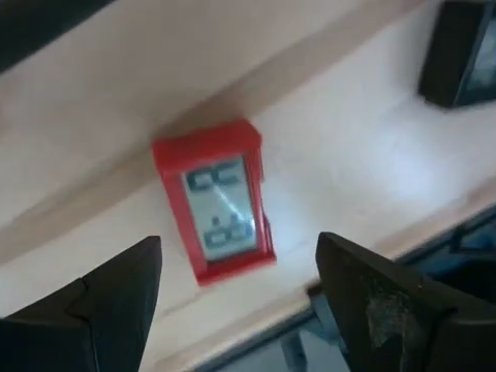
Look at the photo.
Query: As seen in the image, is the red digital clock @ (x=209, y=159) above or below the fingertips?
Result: above
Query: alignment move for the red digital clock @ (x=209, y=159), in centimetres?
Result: 1.1 cm left, 2.6 cm up
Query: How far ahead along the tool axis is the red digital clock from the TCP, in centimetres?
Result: 1.2 cm
